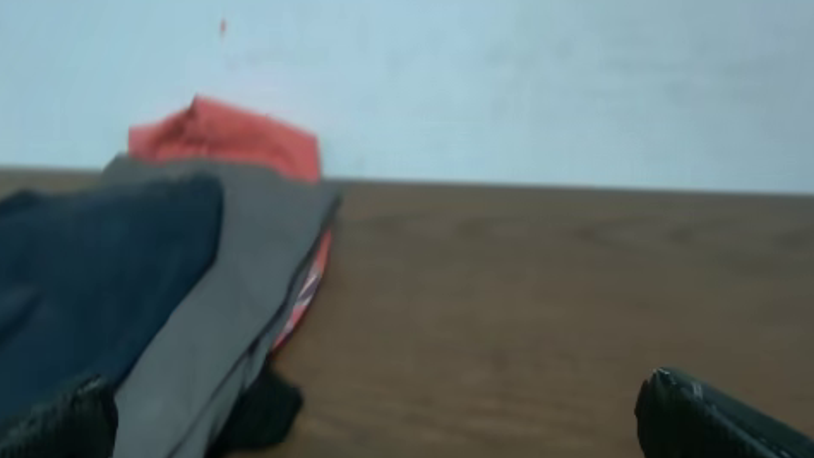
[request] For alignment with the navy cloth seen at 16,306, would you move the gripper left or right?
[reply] left
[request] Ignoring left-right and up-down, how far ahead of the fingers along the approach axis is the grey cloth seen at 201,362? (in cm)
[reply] 17.9 cm
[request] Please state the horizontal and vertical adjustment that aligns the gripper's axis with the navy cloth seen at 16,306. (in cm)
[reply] 23.5 cm left, then 14.4 cm down
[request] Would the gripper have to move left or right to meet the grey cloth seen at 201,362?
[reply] left
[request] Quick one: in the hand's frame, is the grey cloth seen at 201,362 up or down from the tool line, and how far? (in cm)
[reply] 15.4 cm down
